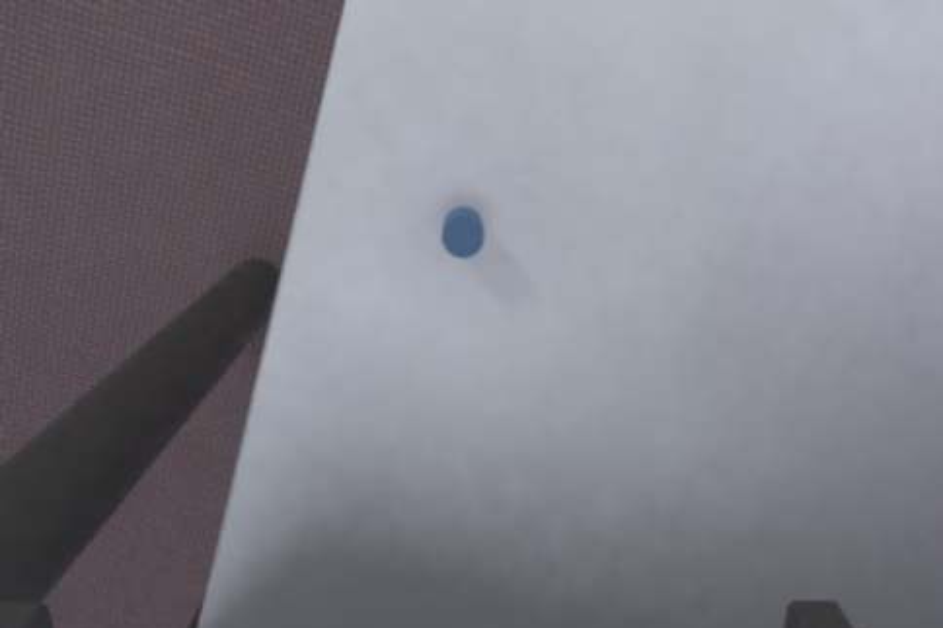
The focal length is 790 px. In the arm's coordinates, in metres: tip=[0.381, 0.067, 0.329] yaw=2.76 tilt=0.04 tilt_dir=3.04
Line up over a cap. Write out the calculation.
Cap: pixel (462, 233)
Where the gripper would land: (451, 228)
Gap right in the picture ~ 0.004 m
Gap up in the picture ~ -0.003 m
Picture right, in the arm's axes = (cos(yaw), sin(yaw)) = (cos(2.76), sin(2.76)) = (-0.928, 0.372)
Picture up, in the arm's axes = (-sin(yaw), cos(yaw)) = (-0.372, -0.928)
Move = gap right * picture right + gap up * picture up = 0.004 * (-0.928, 0.372) + (-0.003) * (-0.372, -0.928) = (-0.003, 0.004) m
Target = tip + move = (0.381, 0.067) + (-0.003, 0.004) = (0.378, 0.071) m
Length of the move = sqrt((-0.003)**2 + 0.004**2) = 0.005 m
Lined up before moving (within 0.02 m)? 0.005 < 0.02, so yes
